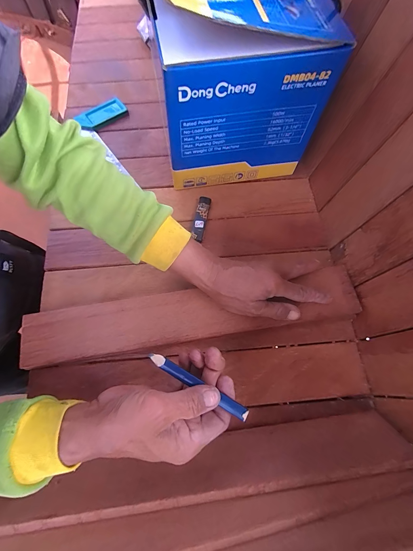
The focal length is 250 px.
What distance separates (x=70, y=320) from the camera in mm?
308

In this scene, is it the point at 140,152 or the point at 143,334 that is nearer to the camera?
the point at 143,334

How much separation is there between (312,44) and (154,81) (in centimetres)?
35.2

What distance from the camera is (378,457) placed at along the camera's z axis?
244mm

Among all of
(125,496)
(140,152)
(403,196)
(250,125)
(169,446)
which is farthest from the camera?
(140,152)

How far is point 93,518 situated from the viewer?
0.21 metres

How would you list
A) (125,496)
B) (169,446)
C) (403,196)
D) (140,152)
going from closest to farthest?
(169,446), (125,496), (403,196), (140,152)

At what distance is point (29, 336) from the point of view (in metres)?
0.30

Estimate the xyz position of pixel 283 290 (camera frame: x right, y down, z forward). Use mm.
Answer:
(90, 19, 308)

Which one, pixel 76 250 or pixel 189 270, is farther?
pixel 76 250

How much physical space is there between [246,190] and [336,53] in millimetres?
186

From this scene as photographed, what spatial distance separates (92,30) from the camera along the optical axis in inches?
22.79

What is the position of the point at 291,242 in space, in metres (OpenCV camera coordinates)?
(0.127, -0.049, 0.396)

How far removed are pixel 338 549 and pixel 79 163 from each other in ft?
1.29

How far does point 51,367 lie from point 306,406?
321 millimetres

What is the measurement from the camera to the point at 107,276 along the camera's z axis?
1.179 ft

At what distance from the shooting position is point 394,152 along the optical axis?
295 mm

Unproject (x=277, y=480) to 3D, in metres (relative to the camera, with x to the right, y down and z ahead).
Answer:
(0.064, 0.189, 0.229)

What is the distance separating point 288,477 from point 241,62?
407mm

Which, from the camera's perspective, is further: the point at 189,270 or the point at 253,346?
the point at 253,346

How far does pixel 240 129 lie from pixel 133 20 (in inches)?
19.83

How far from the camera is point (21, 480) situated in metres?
0.18

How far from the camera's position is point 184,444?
0.20 m
